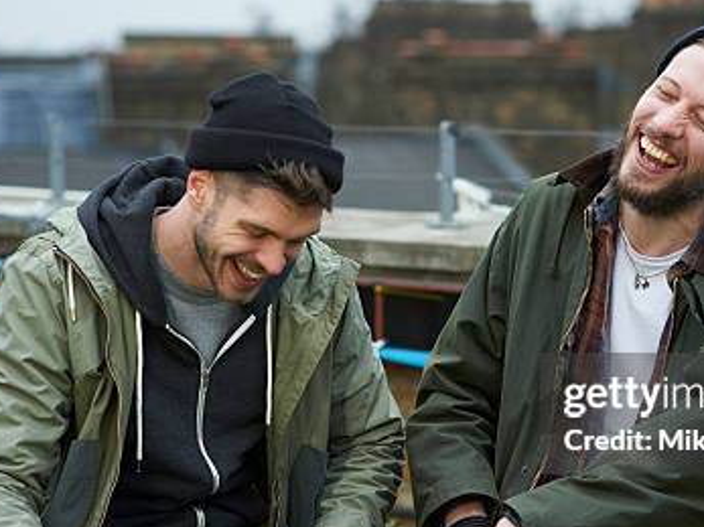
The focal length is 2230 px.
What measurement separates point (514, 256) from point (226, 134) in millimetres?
846

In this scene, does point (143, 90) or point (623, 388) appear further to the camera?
point (143, 90)

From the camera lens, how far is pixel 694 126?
15.4 ft

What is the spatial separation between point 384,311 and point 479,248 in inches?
21.1

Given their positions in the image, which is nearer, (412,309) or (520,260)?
(520,260)

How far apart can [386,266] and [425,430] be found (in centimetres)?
363

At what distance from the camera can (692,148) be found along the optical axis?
4.68 meters

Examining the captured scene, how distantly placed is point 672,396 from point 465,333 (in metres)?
0.52

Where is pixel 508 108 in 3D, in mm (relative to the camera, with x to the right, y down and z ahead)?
(1506, -1497, 21455)

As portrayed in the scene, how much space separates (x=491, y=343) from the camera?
489cm

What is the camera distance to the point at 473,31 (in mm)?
25640

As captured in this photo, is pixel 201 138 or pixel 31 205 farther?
pixel 31 205

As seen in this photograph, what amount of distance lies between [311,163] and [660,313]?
2.86 feet

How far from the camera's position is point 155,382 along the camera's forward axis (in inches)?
177

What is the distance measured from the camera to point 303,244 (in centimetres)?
449

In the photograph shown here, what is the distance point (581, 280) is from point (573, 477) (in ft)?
1.52

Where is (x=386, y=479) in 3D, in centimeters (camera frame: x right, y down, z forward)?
(7, 46, 475)

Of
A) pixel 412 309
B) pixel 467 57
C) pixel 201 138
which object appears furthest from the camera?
pixel 467 57

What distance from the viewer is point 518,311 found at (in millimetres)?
4791

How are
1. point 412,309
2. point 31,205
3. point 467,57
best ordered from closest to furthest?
point 412,309 → point 31,205 → point 467,57

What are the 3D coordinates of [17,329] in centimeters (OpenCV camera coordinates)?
(-65, 13, 436)

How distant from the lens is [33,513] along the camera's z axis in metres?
4.28

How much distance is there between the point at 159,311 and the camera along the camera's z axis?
14.5 feet
